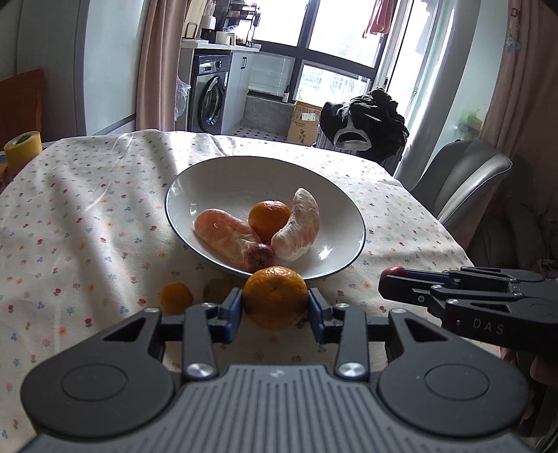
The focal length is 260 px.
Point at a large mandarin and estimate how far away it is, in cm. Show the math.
Position in the image: (274, 297)
Opposite edges: (243, 298), (307, 298)
Span in pixels = 307 - 243 = 64 px
Actual span ~ 3.2 cm
Distance = focal length * actual span / span in pixels = 260 * 3.2 / 64 = 13.0 cm
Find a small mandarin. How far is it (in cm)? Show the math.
Position in the image: (269, 218)
Opposite edges: (256, 233), (280, 201)
Span in pixels = sqrt((280 - 256)**2 + (233 - 201)**2) = 40 px
Actual span ~ 3.9 cm
Distance = focal length * actual span / span in pixels = 260 * 3.9 / 40 = 25.4 cm
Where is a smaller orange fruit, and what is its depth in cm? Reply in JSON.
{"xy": [176, 297], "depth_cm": 17.8}
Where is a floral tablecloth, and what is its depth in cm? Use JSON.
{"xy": [87, 216], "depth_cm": 22.4}
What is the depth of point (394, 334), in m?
0.079
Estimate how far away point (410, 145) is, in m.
1.164
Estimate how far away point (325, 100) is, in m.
2.511
